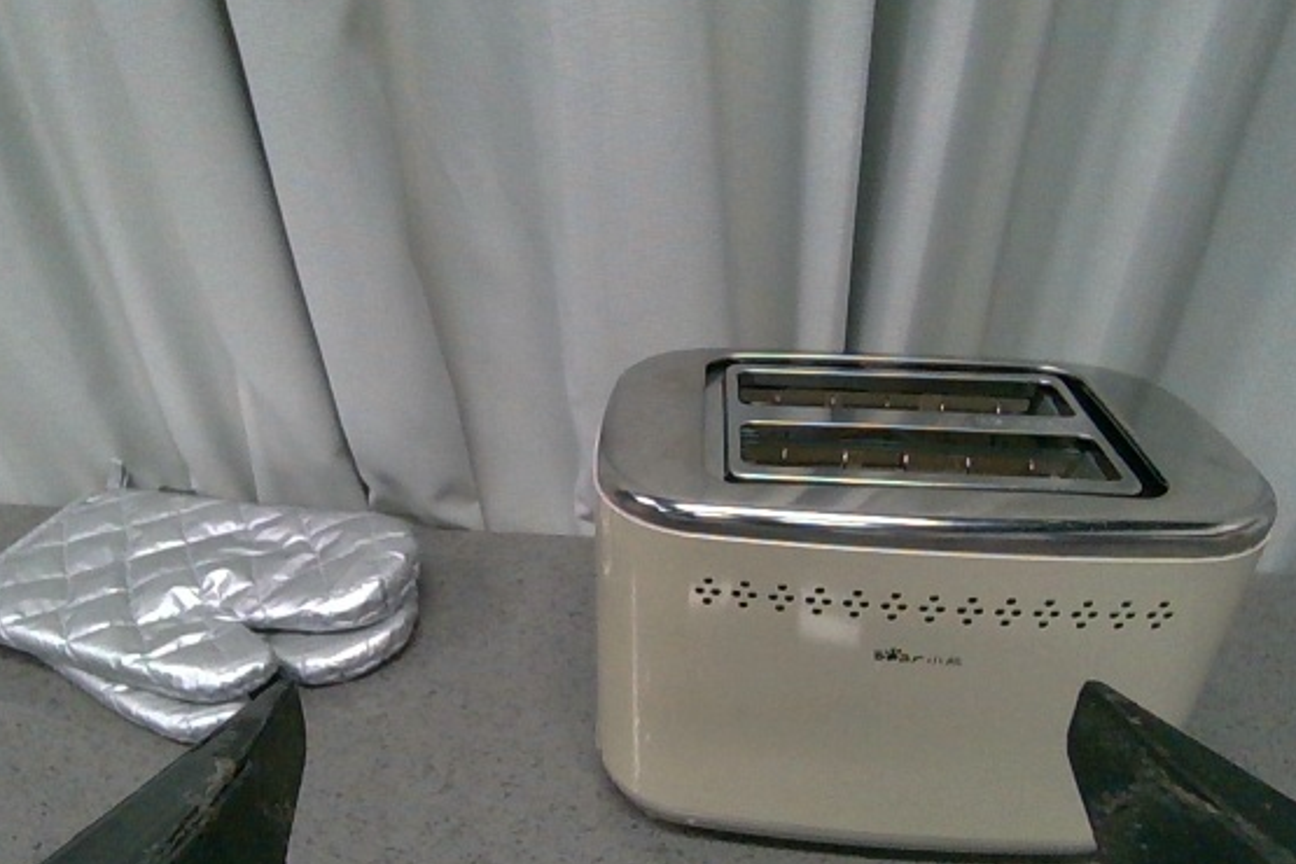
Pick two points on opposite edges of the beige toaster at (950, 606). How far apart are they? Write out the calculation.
True size ≈ 23.1 cm
Edge pixels: (598, 591), (1230, 618)
Size in the image = √((1230 − 598)² + (618 − 591)²) = 633 px
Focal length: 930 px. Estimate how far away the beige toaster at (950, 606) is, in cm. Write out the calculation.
Distance from the camera = focal length × true size ÷ size in the image = 930 × 23.1 ÷ 633 = 33.9 cm
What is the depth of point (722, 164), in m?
0.511
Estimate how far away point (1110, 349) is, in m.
0.539
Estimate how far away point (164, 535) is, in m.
0.570
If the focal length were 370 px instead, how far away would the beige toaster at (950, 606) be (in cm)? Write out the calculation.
Distance from the camera = focal length × true size ÷ size in the image = 370 × 23.1 ÷ 633 = 13.5 cm
